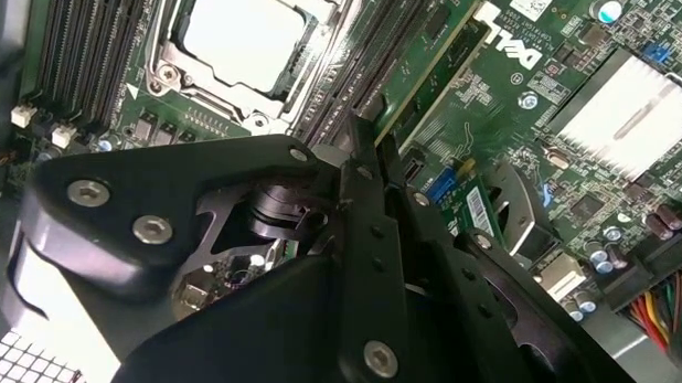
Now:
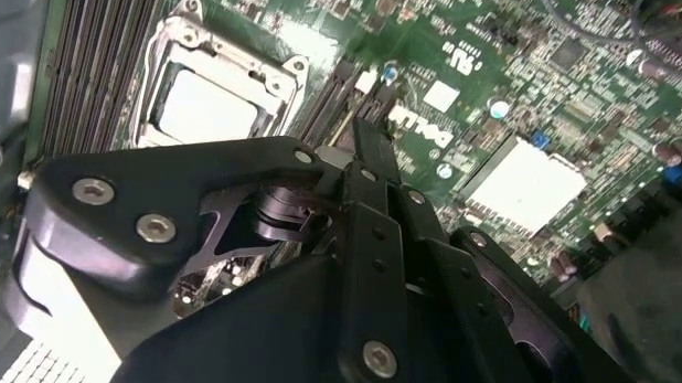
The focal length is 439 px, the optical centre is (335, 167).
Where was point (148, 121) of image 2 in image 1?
[169, 40]
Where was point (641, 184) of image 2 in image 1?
out of view
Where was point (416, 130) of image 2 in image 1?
[498, 47]
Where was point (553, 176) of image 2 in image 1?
[665, 103]
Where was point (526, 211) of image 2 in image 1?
[626, 151]
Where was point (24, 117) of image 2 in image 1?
[20, 41]
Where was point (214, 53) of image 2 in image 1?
out of view
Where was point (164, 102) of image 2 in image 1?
[190, 13]
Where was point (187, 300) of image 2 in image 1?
[208, 269]
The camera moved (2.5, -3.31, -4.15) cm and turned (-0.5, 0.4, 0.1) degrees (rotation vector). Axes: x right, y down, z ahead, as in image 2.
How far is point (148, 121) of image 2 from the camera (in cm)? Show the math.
Match in image 1: (169, 40)
Lens distortion: small
With the camera's turn undone = (169, 40) rotated by (0.5, -0.4, -0.1) degrees = (165, 36)
Shift in y = 36 - 121 = -85 px
Pixels from centre = 36 - 167 = -131 px
Depth = (focal length × move down - pixels from centre × move ahead) / shift = (439 × (-3.31) - (-131) × (-4.15)) / (-85) = (-1453.09 - 543.65) / (-85) = -1996.74 / (-85) = 23.5 cm
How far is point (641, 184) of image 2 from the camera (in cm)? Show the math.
Match in image 1: out of view, so can't triangulate
Estimated depth ≈ 22.4 cm
